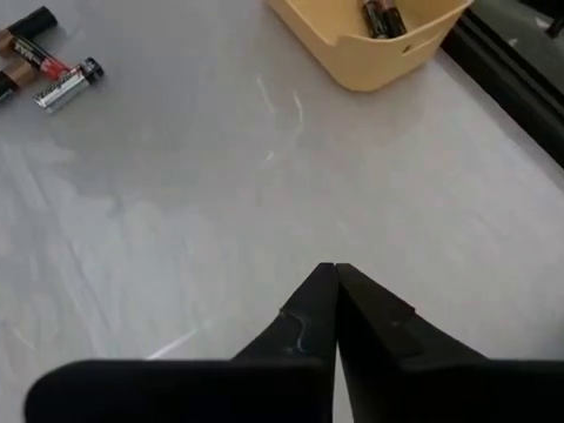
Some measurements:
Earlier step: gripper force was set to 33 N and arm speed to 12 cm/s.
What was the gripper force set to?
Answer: The gripper force was set to 33 N.
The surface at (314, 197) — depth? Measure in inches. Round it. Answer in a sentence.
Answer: Judging by eye, the surface at (314, 197) is 10 inches from the camera.
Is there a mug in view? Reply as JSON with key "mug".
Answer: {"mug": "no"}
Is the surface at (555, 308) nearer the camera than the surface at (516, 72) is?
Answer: Yes.
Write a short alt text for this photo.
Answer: A black gripper hovers over a pale, shiny surface with loose batteries and a yellow bin near the top.
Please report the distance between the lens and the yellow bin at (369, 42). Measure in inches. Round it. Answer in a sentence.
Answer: The z-distance from the camera to the yellow bin at (369, 42) is 9 inches.
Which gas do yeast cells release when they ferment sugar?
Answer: Carbon dioxide
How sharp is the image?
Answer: Somewhat soft and low-resolution
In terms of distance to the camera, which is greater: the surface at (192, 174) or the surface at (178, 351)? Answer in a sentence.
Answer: For the surface at (192, 174) versus the surface at (178, 351), the deeper object is the surface at (192, 174).
